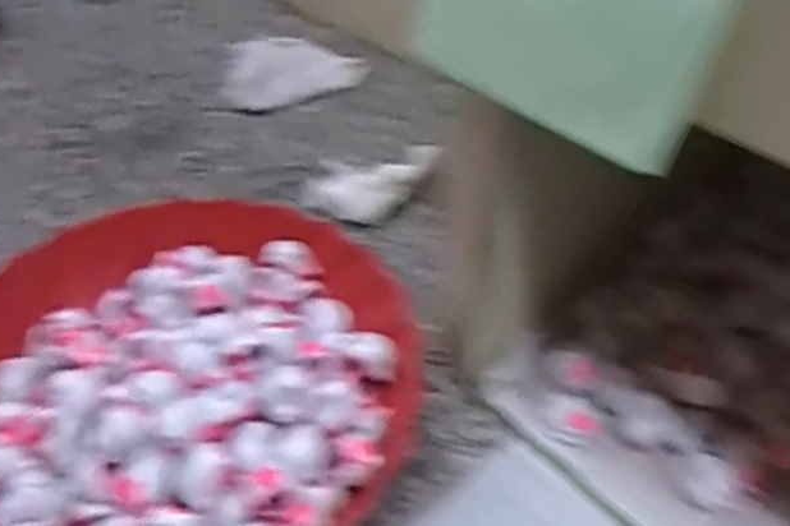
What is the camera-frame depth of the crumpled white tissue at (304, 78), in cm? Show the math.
Opposite edges: (220, 88), (370, 67)
Actual size across the line of sight ≈ 12.7 cm
Size in the image = √((370 - 220)² + (88 - 67)²) = 151 px
Focal length ≈ 790 px
Depth = focal length · actual size / size in the image = 790 · 12.7 / 151 = 66.4 cm
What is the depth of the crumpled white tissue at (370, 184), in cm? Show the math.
Opposite edges: (300, 194), (433, 172)
Actual size across the line of sight ≈ 9.1 cm
Size in the image = √((433 - 300)² + (194 - 172)²) = 135 px
Depth = focal length · actual size / size in the image = 790 · 9.1 / 135 = 53.3 cm
